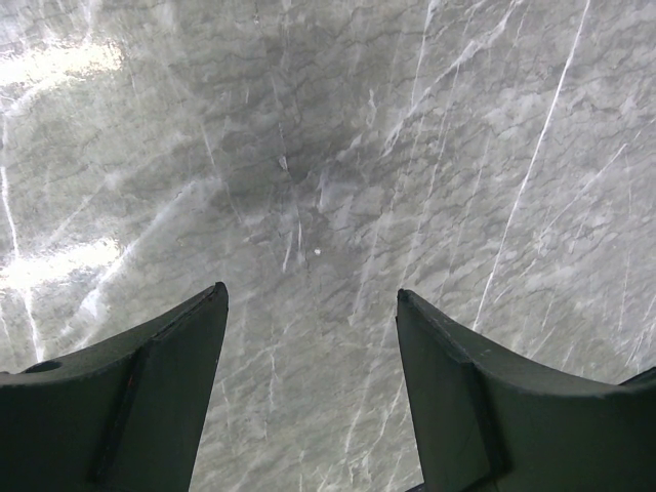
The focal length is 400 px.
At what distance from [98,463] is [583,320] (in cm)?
39.4

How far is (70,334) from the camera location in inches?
8.01

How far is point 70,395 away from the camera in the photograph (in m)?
0.061

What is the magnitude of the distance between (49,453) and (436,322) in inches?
3.40

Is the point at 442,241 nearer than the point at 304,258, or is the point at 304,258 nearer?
the point at 304,258

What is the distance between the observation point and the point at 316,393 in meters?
0.276

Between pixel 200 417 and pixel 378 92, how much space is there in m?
0.176

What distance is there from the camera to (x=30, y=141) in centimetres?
16.8

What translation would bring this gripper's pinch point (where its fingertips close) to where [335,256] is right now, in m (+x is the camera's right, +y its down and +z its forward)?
(0.011, -0.013, 0.092)

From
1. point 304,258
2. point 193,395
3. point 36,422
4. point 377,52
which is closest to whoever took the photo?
point 36,422

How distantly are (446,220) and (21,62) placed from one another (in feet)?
0.759

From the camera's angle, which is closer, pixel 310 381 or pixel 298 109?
pixel 298 109

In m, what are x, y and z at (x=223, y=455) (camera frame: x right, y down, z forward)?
(-0.069, 0.139, 0.268)

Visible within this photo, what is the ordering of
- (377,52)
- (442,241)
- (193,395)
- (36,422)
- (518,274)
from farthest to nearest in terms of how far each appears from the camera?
(518,274), (442,241), (377,52), (193,395), (36,422)

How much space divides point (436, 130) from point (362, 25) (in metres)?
0.072

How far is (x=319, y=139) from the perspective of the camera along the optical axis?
0.212m

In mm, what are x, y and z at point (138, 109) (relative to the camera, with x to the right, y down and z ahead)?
(-84, -62, 178)

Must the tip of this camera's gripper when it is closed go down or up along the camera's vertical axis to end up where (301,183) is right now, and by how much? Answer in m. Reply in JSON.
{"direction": "up", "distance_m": 0.053}

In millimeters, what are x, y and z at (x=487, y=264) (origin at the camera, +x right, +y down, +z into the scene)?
(116, 12, 289)

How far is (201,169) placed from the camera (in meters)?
0.197

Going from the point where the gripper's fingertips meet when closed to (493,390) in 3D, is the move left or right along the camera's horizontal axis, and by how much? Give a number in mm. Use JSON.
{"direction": "right", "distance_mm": 33}

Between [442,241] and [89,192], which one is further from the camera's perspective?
[442,241]

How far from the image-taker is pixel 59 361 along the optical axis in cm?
8.0

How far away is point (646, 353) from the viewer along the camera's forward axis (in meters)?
0.417

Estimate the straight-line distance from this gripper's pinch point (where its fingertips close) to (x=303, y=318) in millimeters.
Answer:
104

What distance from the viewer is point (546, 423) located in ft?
0.162

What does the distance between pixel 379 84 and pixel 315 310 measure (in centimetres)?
13.6
